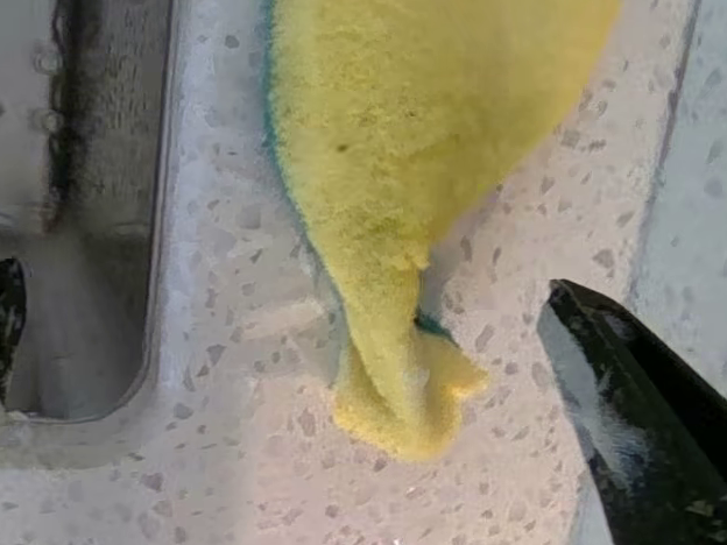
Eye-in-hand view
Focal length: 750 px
- Between the point at <440, 505> and the point at <701, 485>, which is at greater depth?
(A) the point at <440, 505> (B) the point at <701, 485>
- A
- the depth at the point at <263, 172>?
(A) 15.6 centimeters (B) 8.8 centimeters
- A
- please estimate depth for the point at <51, 190>
(A) 15.3 centimeters (B) 7.1 centimeters (C) 32.9 centimeters (D) 3.3 centimeters
- C
- Depth-wise, the point at <46, 105> or the point at <663, 119>: which comes first?
(A) the point at <663, 119> (B) the point at <46, 105>
- A
- Say the depth of the point at <501, 22>.
(A) 15.8 centimeters (B) 7.5 centimeters
- A
- Give the 3D distance separating the point at <663, 119> and the point at <51, 190>.
(A) 15.9 centimeters (B) 25.3 centimeters (C) 10.0 centimeters
- B
